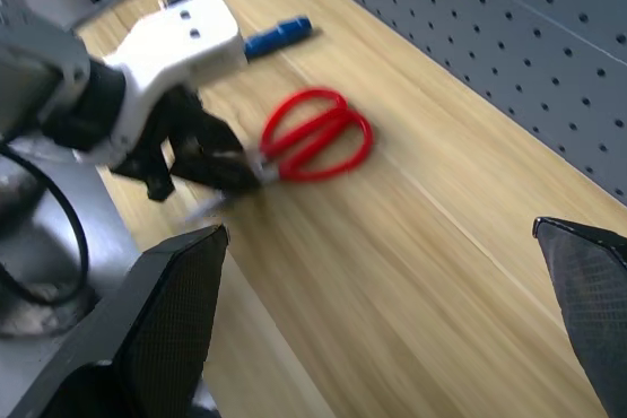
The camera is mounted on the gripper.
Operator: How wide is the red-handled scissors seen at [319, 131], so I know how far to open the claw, in millimeters?
Robot: 82
Operator: Can you tell how far the red-handled scissors seen at [319, 131] is from the camera, in millimeters?
Robot: 367
